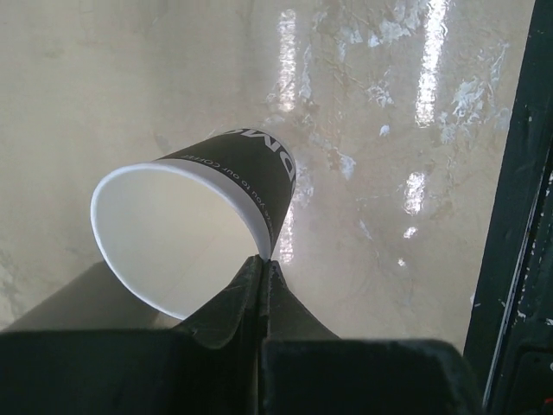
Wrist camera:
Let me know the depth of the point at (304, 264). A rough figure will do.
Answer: 0.37 m
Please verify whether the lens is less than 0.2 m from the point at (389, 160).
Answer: no
